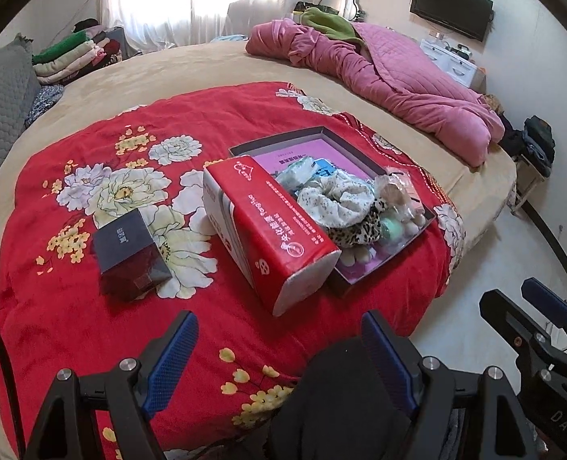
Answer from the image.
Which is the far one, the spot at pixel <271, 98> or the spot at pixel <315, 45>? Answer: The spot at pixel <315, 45>, it's more distant.
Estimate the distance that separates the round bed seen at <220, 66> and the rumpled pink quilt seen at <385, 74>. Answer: roughly 68.0 cm
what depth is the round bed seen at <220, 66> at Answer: 88.8 cm from the camera.
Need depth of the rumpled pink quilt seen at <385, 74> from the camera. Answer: Roughly 72.5 cm.
